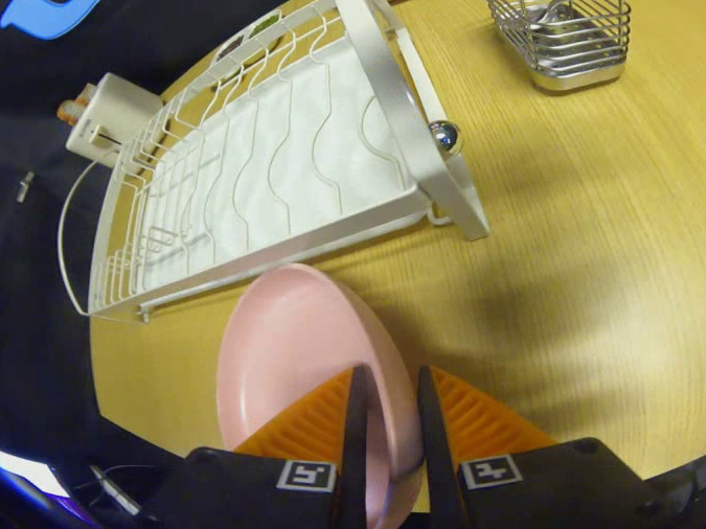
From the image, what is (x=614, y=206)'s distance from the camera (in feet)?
0.453

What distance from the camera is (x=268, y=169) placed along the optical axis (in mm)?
280

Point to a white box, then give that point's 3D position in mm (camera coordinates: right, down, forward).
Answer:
(110, 115), at (-390, -248, 384)

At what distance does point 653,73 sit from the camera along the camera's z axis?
0.399 feet

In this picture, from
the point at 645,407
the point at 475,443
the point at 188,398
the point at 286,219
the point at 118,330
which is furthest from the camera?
the point at 118,330

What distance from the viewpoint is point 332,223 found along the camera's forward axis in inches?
6.06

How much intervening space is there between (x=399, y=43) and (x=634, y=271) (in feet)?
0.887

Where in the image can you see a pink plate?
[299, 359]

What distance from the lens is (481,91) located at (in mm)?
196

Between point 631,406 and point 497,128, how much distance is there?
0.662ft

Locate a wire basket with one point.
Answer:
(565,29)

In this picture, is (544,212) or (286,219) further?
(286,219)

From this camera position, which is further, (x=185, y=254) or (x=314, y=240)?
(x=185, y=254)

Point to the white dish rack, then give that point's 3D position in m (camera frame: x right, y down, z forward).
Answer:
[266, 161], at (-0.080, -0.104, 0.288)

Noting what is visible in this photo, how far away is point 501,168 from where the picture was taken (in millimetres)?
178

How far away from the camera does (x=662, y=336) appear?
0.113 m

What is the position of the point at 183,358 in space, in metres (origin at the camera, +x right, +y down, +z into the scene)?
(-0.174, 0.112, 0.309)

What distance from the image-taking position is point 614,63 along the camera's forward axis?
12.5cm

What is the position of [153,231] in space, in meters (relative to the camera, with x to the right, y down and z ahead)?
(-0.258, -0.042, 0.386)

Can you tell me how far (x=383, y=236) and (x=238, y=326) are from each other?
12.4cm

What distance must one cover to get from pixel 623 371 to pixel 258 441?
6.40 inches
